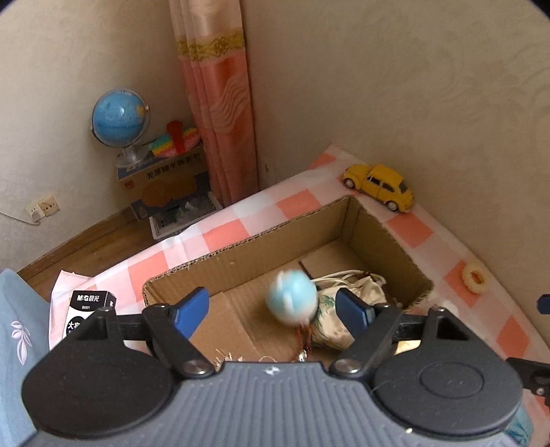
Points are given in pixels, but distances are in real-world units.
Euclidean distance the point at <322, 48> to the point at <130, 84> = 76 centimeters
camera range to the point at <330, 345> = 21 centimeters
the point at <130, 84> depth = 74 centimeters
